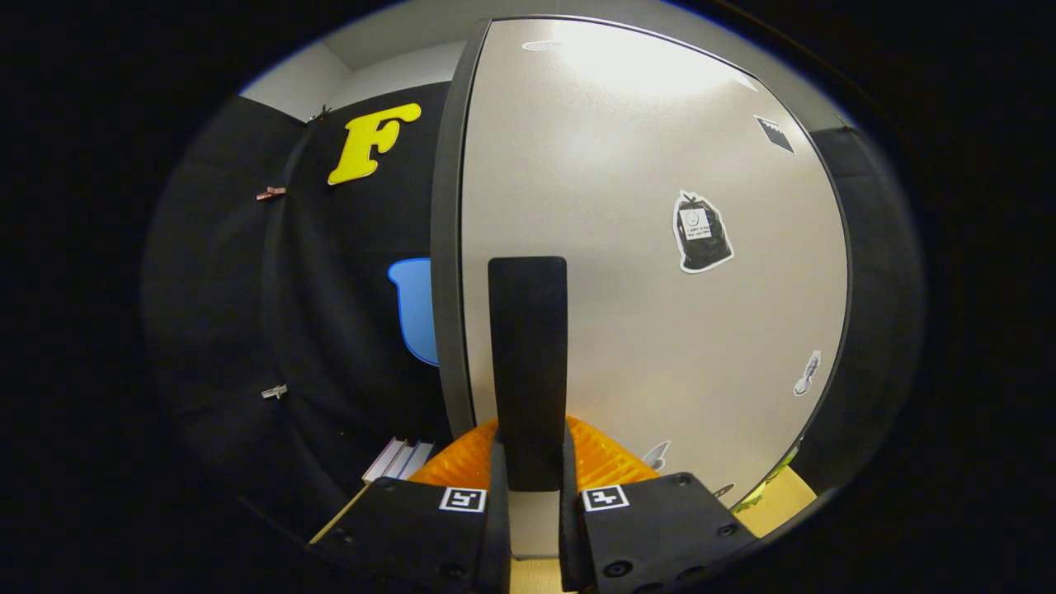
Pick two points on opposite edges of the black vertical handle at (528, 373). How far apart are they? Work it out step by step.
True span ≈ 2.8 cm
Opposite edges: (494, 373), (566, 373)
Span in pixels = 566 - 494 = 72 px
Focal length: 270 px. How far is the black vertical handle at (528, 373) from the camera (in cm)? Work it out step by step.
Depth = focal length · true span / span in pixels = 270 · 2.8 / 72 = 10.5 cm
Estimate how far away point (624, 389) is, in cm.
14.1
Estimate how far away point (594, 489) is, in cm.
6.6
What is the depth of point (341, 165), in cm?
49.2
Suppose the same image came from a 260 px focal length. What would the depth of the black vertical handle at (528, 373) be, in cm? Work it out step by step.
Depth = focal length · true span / span in pixels = 260 · 2.8 / 72 = 10.1 cm
